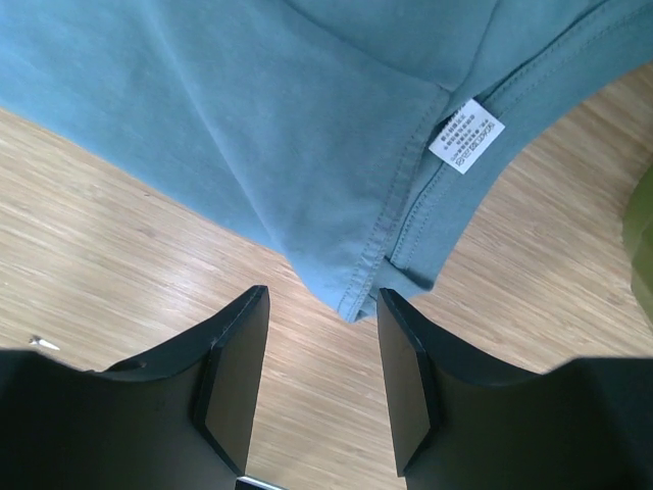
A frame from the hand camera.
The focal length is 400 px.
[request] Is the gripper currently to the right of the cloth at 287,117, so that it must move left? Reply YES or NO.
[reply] YES
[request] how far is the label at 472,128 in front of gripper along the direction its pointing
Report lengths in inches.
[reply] 2.3 in forward.
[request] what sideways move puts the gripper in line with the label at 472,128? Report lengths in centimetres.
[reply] It comes to 6.2 cm to the right.
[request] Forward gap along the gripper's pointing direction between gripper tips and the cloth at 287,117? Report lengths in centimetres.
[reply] The cloth at 287,117 is 6.5 cm ahead.
